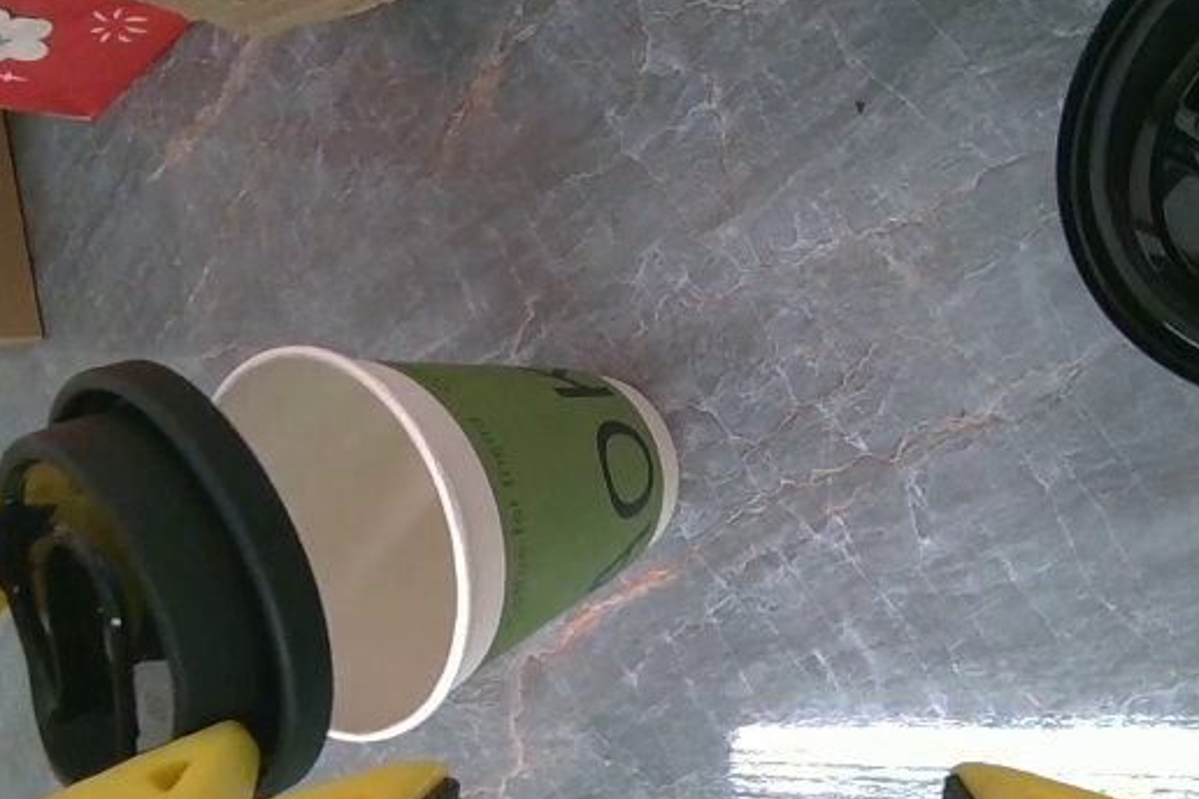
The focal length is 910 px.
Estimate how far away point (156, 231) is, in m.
0.387
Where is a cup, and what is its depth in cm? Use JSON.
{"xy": [465, 498], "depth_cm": 18.0}
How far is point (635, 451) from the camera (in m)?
0.253
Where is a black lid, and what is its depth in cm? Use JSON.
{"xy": [152, 551], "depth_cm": 14.3}
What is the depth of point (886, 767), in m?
0.261
